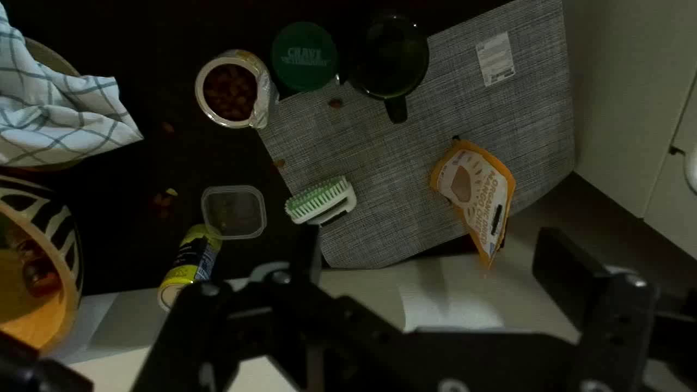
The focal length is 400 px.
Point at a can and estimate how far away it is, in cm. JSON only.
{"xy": [199, 246], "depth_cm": 57.4}
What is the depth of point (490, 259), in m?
0.486
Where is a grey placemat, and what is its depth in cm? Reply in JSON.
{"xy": [512, 116], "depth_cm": 58.8}
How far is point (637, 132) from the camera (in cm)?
51.5
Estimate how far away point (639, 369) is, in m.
0.074
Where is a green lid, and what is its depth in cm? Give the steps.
Pixel: (303, 49)
Edge pixels: (275, 70), (333, 42)
Span in the image = √((333 - 275)² + (70 - 42)²) = 64 px
Physical span ≈ 8.3 cm
Distance = focal length × physical span / span in the image = 400 × 8.3 / 64 = 51.9 cm
